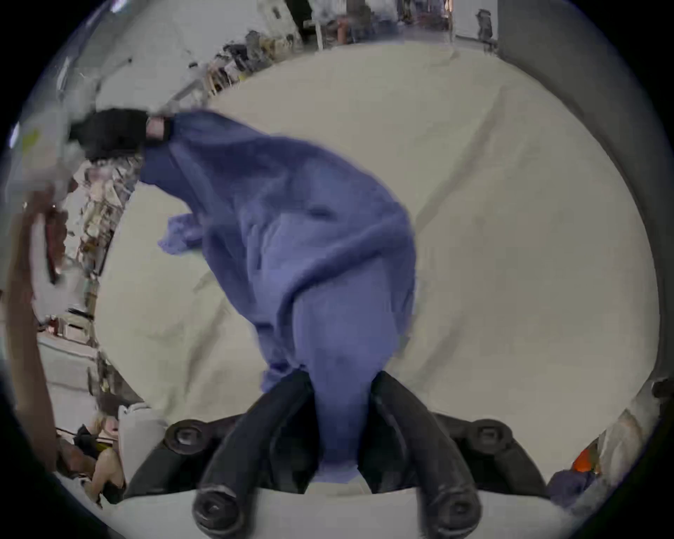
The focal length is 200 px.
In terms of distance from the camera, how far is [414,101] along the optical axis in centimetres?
26.0

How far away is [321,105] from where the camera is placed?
1.052ft

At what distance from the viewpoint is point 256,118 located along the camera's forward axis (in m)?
0.39

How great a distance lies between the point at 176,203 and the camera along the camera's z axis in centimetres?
36.2

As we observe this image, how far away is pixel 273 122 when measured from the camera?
1.138 ft

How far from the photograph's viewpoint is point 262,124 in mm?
361
